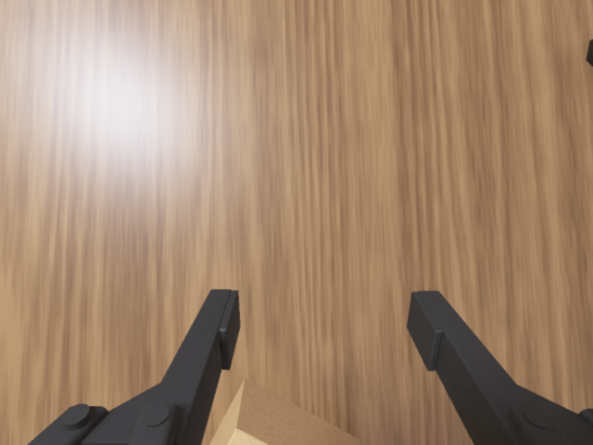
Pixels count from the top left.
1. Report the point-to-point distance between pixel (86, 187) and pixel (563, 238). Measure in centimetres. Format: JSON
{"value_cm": 37.0}
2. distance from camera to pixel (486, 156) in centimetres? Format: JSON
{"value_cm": 27.0}
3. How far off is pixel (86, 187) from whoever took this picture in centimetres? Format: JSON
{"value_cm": 24.0}
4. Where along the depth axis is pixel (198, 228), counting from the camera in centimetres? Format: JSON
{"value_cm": 24.4}
